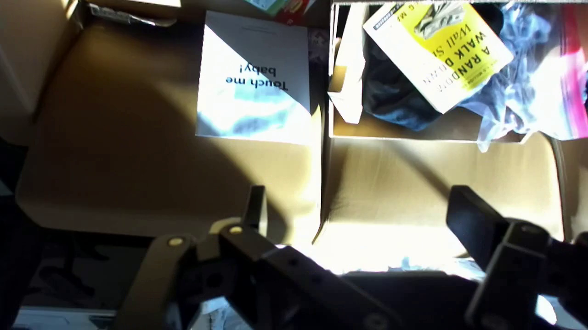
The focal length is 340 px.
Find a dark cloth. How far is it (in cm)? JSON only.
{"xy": [392, 101], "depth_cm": 66.3}
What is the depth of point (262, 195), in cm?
14.6
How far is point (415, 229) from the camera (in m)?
0.728
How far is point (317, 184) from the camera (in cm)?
70.3
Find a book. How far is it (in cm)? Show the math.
Location: (254, 97)
Opposite edges: (200, 73), (309, 82)
Apparent span = √((309 - 200)² + (82 - 73)²) = 109 px
Real span ≈ 22.7 cm
Depth = focal length × real span / apparent span = 340 × 22.7 / 109 = 70.8 cm
